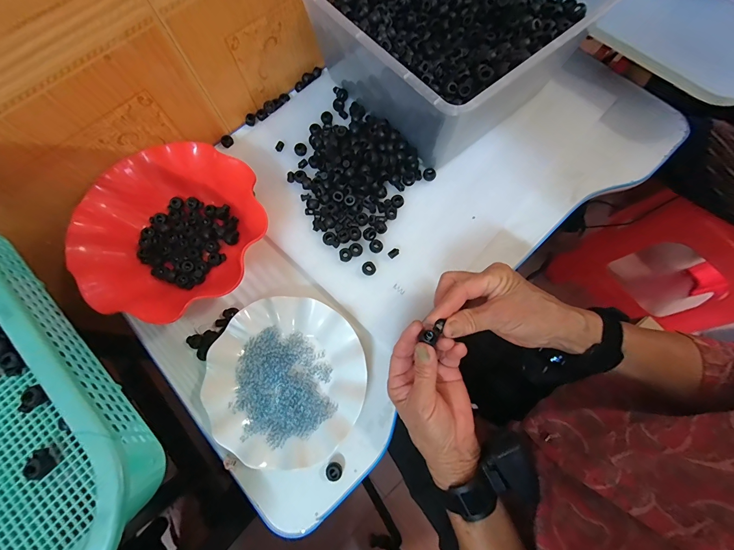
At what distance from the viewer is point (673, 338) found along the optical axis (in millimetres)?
303

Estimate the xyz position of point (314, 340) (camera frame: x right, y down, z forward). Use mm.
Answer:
(-65, 81, 383)

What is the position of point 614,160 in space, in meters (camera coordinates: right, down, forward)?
(0.361, -0.167, 0.453)

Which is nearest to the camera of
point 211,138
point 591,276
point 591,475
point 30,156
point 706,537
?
point 706,537

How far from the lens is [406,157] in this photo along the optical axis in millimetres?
424

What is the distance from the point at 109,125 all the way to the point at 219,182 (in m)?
0.127

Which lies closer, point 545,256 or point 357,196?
point 357,196

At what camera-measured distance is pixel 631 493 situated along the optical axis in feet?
0.834

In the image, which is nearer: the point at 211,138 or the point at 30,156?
the point at 30,156

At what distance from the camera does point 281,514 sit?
1.107ft

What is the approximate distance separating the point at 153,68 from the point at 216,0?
0.105 metres

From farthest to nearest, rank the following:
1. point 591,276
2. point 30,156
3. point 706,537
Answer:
point 591,276
point 30,156
point 706,537

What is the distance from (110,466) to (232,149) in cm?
42.5

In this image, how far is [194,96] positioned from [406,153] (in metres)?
0.292

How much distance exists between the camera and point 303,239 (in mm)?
415

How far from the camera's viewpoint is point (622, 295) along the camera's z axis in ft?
2.909

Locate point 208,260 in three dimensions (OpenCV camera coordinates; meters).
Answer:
(-0.209, -0.019, 0.409)

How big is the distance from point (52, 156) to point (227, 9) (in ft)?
0.853

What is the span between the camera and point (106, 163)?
0.388 metres

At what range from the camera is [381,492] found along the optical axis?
89.4cm

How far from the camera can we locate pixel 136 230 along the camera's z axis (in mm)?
417

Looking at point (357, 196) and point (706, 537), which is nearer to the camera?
point (706, 537)

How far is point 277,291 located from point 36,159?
29.8cm
